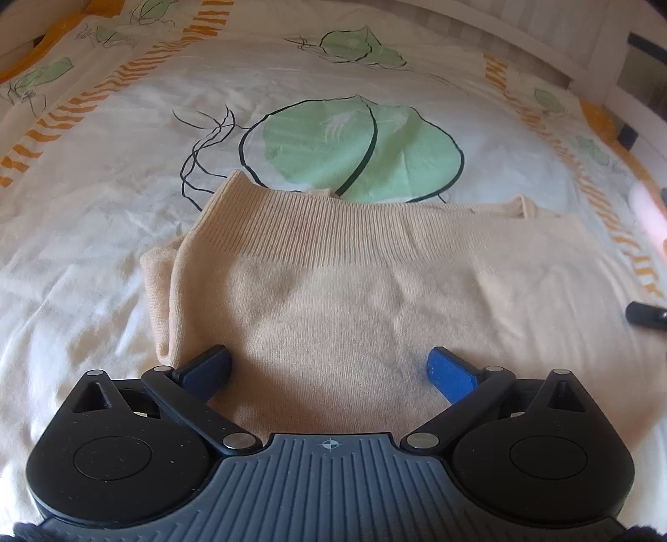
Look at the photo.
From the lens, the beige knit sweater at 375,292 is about 16 cm away.
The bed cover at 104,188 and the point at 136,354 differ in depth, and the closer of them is the point at 136,354.
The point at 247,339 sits 14 cm from the camera.
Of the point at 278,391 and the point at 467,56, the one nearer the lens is the point at 278,391.
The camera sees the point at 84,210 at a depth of 18 cm.
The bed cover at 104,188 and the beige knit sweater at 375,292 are 23 cm apart.
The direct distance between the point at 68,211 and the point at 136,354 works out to 15 cm.
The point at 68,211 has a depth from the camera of 18 cm.
